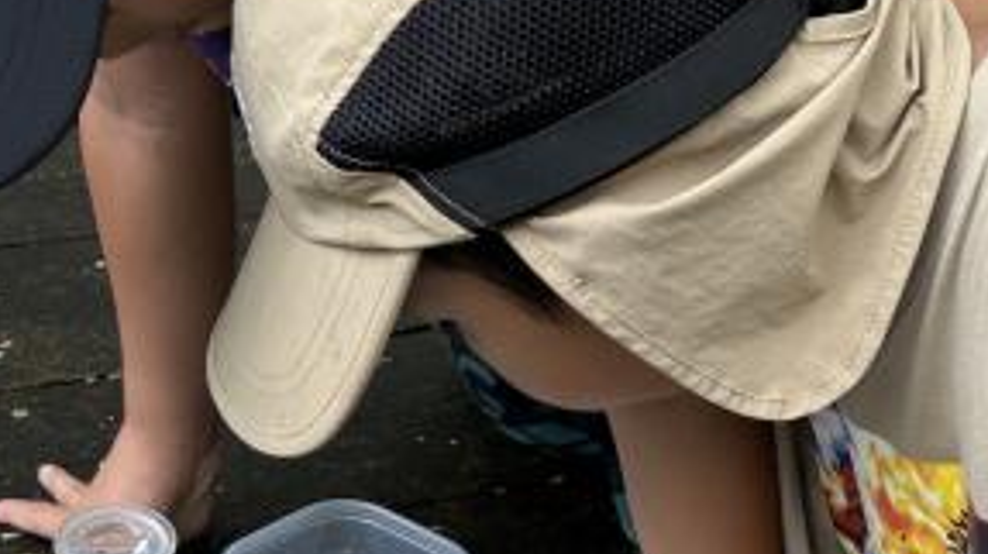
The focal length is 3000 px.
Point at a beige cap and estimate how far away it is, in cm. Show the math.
Location: (521, 53)
Edges: (232, 60), (962, 94)
Apparent size = sqrt((962 - 232)^2 + (94 - 60)^2) = 731 px
Actual size: about 21.3 cm
Depth = focal length * actual size / apparent size = 3000 * 21.3 / 731 = 87.4 cm
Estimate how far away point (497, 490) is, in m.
1.357
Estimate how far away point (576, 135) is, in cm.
86.1
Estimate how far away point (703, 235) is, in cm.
87.6
